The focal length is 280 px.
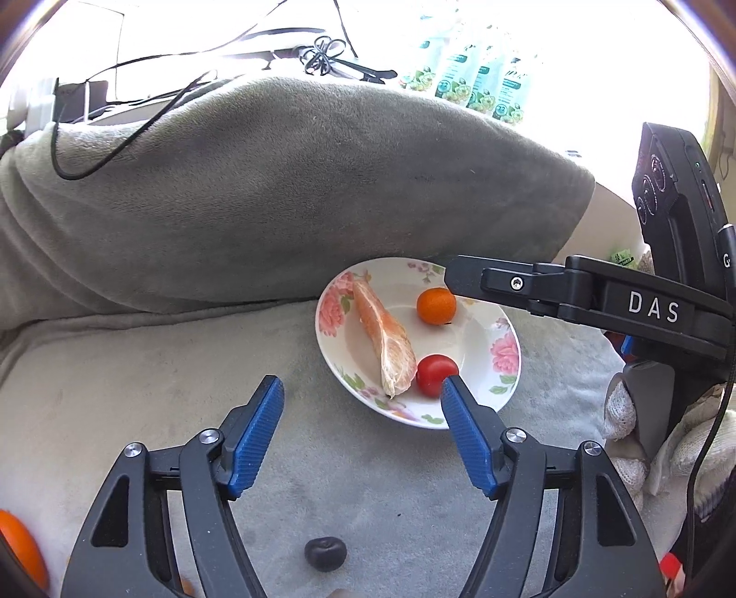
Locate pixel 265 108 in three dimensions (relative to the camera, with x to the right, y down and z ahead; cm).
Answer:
(-5.8, -11.8, 13.3)

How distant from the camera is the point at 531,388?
230 millimetres

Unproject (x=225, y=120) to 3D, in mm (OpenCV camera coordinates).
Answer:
(-80, -107, 123)

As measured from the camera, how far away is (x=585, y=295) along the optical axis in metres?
0.07

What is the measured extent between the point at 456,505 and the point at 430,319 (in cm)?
15.9

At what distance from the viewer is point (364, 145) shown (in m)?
0.17

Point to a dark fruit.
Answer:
(324,554)

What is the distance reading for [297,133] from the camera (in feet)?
0.49

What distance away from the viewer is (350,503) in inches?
5.76

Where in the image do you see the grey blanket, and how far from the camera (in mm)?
[138,391], 163 mm

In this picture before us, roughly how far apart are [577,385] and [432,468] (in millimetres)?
200

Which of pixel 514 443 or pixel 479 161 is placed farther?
pixel 479 161

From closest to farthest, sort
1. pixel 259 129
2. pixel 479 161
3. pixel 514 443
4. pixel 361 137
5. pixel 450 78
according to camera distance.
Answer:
pixel 514 443 → pixel 259 129 → pixel 361 137 → pixel 479 161 → pixel 450 78

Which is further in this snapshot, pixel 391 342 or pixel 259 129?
pixel 391 342

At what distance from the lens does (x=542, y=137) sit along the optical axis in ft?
1.15

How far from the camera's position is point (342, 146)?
0.17 metres

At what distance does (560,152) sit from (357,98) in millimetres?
277

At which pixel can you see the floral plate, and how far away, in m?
[506, 363], 0.215 m

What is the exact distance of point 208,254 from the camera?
0.19 meters

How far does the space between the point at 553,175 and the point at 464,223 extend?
0.14 metres
